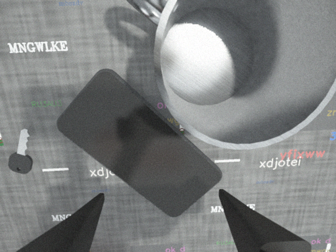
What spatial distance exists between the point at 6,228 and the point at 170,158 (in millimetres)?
199

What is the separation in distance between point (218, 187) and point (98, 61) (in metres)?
0.171

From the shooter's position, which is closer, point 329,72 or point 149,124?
point 329,72

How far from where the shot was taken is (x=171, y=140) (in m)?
0.194

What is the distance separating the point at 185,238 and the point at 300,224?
132mm

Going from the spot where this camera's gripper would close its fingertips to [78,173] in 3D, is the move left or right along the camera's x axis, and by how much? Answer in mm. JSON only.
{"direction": "left", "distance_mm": 86}

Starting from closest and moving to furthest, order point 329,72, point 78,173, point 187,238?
point 329,72
point 78,173
point 187,238

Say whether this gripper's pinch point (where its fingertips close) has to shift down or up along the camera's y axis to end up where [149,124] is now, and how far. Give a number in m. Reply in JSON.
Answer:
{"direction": "up", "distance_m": 0.053}

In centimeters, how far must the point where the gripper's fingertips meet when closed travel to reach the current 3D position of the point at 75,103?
10.7

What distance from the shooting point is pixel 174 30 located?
170mm

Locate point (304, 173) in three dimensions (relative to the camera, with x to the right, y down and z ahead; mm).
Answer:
(144, 50, 219)

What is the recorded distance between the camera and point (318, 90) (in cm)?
10.1

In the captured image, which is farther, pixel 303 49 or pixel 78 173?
pixel 78 173

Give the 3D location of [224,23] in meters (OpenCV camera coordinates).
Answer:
(0.046, -0.083, 0.170)

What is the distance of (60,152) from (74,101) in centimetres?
5.8

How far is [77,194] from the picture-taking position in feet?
0.716

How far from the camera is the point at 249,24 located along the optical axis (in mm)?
164

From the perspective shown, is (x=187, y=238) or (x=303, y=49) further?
(x=187, y=238)

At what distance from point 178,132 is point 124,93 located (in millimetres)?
59

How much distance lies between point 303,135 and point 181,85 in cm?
13.2

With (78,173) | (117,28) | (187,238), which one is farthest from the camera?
(187,238)

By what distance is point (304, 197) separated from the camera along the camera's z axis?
0.748 ft

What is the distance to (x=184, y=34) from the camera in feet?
0.562

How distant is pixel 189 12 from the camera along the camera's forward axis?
166 mm

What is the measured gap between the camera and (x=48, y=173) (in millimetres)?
210

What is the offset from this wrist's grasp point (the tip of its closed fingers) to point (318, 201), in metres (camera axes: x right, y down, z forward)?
(0.171, 0.032, 0.073)

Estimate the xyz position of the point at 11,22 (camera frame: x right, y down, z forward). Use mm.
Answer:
(-127, -83, 168)
